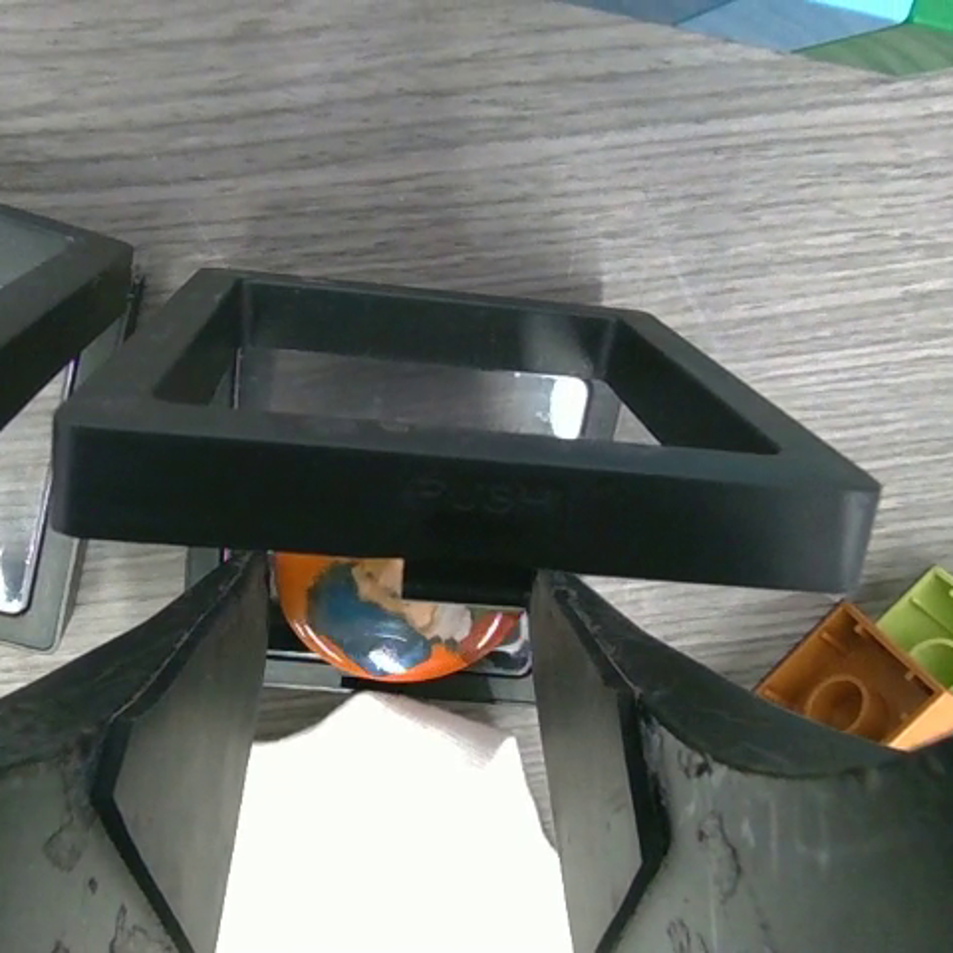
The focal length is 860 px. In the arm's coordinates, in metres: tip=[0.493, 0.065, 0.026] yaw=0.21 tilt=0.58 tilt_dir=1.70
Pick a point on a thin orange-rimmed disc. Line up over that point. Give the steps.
Thin orange-rimmed disc: pixel (392, 640)
Spot straight below the gripper: (393, 576)
Gap right in the picture ≈ -0.001 m
Gap up in the picture ≈ -0.009 m
Picture right, in the arm's axes = (cos(yaw), sin(yaw)) = (cos(0.21), sin(0.21)) = (0.978, 0.208)
Picture up, in the arm's axes = (-sin(yaw), cos(yaw)) = (-0.208, 0.978)
Move = gap right × picture right + gap up × picture up = -0.001 × (0.978, 0.208) + (-0.009) × (-0.208, 0.978) = (0.001, -0.009) m
New position = tip + move = (0.493, 0.065) + (0.001, -0.009) = (0.494, 0.056) m
Length of the move = √(0.001² + (-0.009)²) = 0.009 m
Lined up already (within 0.02 m)? 0.009 < 0.02, so yes
